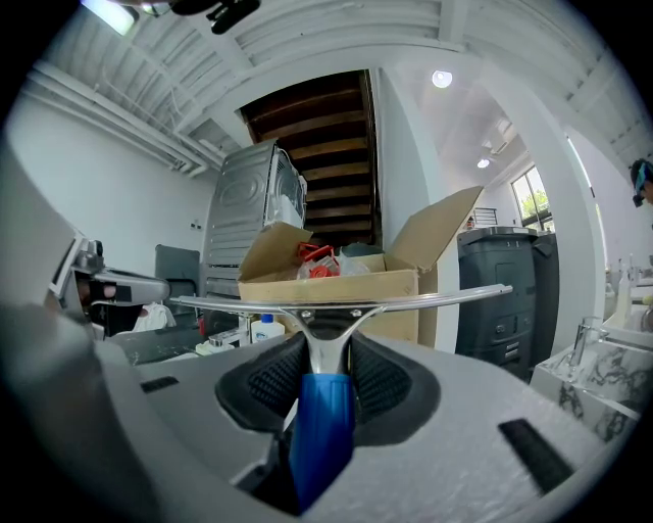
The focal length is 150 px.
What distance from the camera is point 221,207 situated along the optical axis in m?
0.86

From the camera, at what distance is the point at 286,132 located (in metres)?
1.33

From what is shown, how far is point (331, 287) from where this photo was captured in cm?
35.2

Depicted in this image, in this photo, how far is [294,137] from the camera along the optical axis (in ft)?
4.50

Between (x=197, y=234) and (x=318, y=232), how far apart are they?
6.307 ft

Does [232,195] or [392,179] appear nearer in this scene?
[232,195]

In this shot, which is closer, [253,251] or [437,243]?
[437,243]

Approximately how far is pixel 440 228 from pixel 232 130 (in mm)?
2080

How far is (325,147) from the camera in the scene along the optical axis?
144.2 centimetres

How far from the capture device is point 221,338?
0.30 m

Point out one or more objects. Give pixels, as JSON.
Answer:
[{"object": "blue handle", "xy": [318, 430]}]

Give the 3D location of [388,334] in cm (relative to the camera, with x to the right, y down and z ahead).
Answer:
(14.1, 18.1, 32.5)

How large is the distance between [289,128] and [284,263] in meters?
1.52

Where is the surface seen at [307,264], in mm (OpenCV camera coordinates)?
(-69, 22, 517)

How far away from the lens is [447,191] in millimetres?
513

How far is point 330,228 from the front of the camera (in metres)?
2.33

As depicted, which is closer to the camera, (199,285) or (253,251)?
(253,251)

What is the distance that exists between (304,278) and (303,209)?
837 mm
